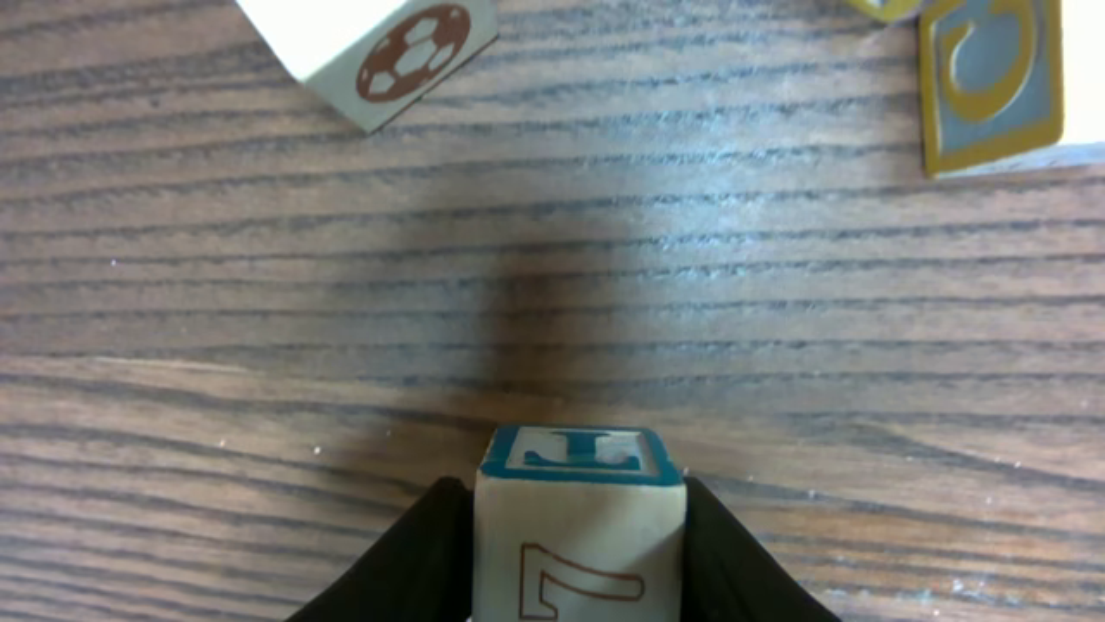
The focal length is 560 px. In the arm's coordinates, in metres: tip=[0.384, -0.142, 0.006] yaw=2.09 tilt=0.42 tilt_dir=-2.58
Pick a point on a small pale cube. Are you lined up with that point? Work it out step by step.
Small pale cube: pixel (580, 493)
Going straight down, the gripper lands at: (548, 510)
Gap right in the picture ≈ 0.005 m
Gap up in the picture ≈ 0.010 m
Picture right, in the arm's axes = (cos(yaw), sin(yaw)) = (cos(2.09), sin(2.09)) = (-0.496, 0.868)
Picture up, in the arm's axes = (-sin(yaw), cos(yaw)) = (-0.868, -0.496)
Move = gap right × picture right + gap up × picture up = 0.005 × (-0.496, 0.868) + 0.010 × (-0.868, -0.496) = (-0.011, -0.001) m
Goal = tip + move = (0.384, -0.142) + (-0.011, -0.001) = (0.373, -0.143) m
Distance to move = √((-0.011)² + (-0.001)²) = 0.011 m
Lined up (within 0.02 m)? 0.011 < 0.02, so yes
